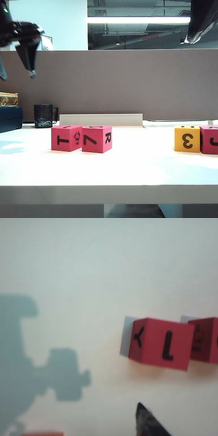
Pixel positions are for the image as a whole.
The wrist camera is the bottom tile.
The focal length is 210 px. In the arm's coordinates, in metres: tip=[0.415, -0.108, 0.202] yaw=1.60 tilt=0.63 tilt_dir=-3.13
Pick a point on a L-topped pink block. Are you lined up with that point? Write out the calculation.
L-topped pink block: pixel (159, 343)
Going straight down, the gripper lands at: (76, 374)
Gap right in the picture ~ 0.086 m
Gap up in the picture ~ 0.038 m
Picture right, in the arm's axes = (cos(yaw), sin(yaw)) = (cos(1.60), sin(1.60)) = (-0.029, 1.000)
Picture up, in the arm's axes = (-sin(yaw), cos(yaw)) = (-1.000, -0.029)
Move = gap right * picture right + gap up * picture up = 0.086 * (-0.029, 1.000) + 0.038 * (-1.000, -0.029) = (-0.040, 0.085) m
Target = tip + move = (0.415, -0.108) + (-0.040, 0.085) = (0.375, -0.023) m
Length of the move = sqrt((-0.040)**2 + 0.085**2) = 0.094 m
Lined up (within 0.02 m)? 0.094 >= 0.02, so no
